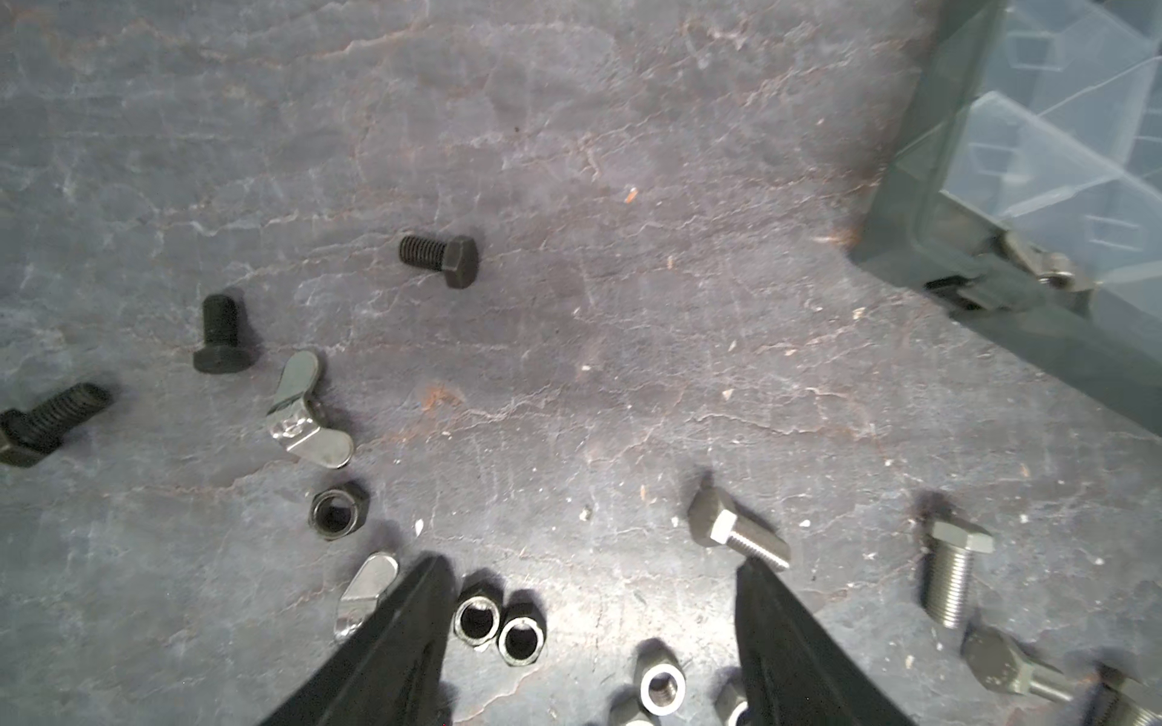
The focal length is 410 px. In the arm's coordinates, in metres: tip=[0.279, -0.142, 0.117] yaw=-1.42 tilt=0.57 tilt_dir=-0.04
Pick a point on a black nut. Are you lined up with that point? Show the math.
Black nut: at (336, 518)
Spot straight below the gripper: (557, 482)
Error right in the picture ≈ -0.103 m
Error up in the picture ≈ -0.013 m
Picture right, in the arm's axes = (cos(yaw), sin(yaw)) = (cos(-1.42), sin(-1.42)) = (0.150, -0.989)
Picture up, in the arm's axes = (-sin(yaw), cos(yaw)) = (0.989, 0.150)
Move = error right × picture right + error up × picture up = -0.103 × (0.150, -0.989) + (-0.013) × (0.989, 0.150) = (-0.028, 0.100) m
Target = tip + move = (0.279, -0.142) + (-0.028, 0.100) = (0.251, -0.042) m
Distance to move = √((-0.028)² + 0.100²) = 0.104 m
Lined up (within 0.02 m)? 0.104 ≥ 0.02, so no
